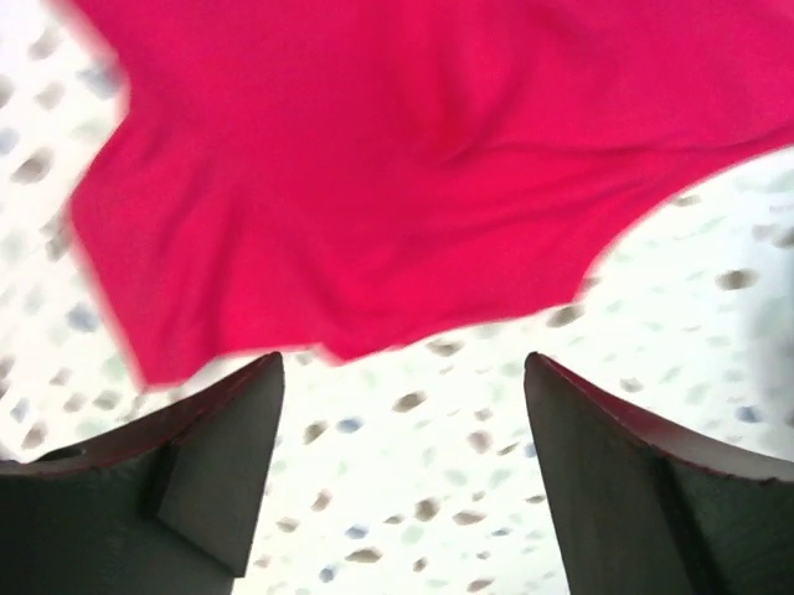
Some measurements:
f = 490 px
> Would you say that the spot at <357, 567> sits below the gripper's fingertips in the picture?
yes
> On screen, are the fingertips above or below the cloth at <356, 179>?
below
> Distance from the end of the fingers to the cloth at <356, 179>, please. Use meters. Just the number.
0.161
